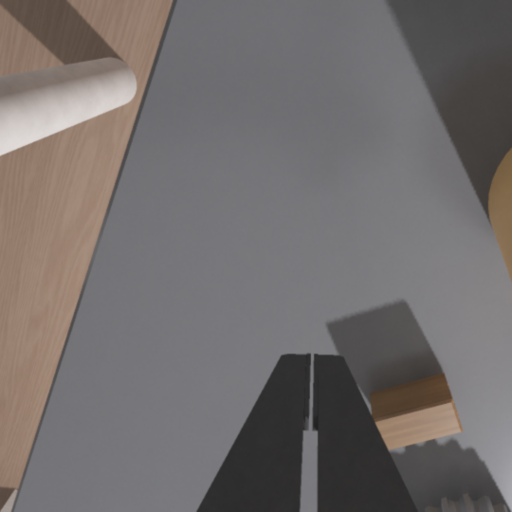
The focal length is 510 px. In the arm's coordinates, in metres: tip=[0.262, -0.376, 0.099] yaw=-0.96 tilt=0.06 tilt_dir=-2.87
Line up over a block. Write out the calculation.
Block: at (415, 411)
Going straight down, the gripper lands at: (319, 241)
Offset right in the picture ≈ 0.045 m
Offset up in the picture ≈ -0.072 m
Picture right, in the arm's axes = (cos(yaw), sin(yaw)) = (cos(-0.96), sin(-0.96)) = (0.574, -0.819)
Picture up, in the arm's axes = (-sin(yaw), cos(yaw)) = (0.819, 0.574)
Move = offset right × picture right + offset up × picture up = 0.045 × (0.574, -0.819) + (-0.072) × (0.819, 0.574) = (-0.033, -0.078) m
Target = tip + move = (0.262, -0.376) + (-0.033, -0.078) = (0.229, -0.454) m
Length of the move = √((-0.033)² + (-0.078)²) = 0.085 m
Lined up before moving (within 0.02 m)? 0.085 ≥ 0.02, so no
